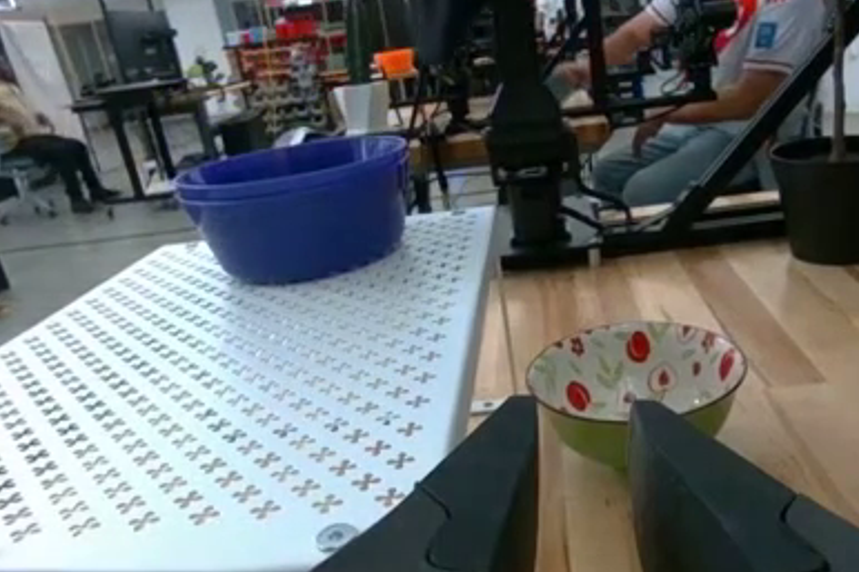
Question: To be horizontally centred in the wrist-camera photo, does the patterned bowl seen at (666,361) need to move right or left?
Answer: left

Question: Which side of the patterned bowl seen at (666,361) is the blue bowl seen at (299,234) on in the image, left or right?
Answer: left

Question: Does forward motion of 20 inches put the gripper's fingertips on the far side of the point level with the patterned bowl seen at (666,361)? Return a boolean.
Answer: true

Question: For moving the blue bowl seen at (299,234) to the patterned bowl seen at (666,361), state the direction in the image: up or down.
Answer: down

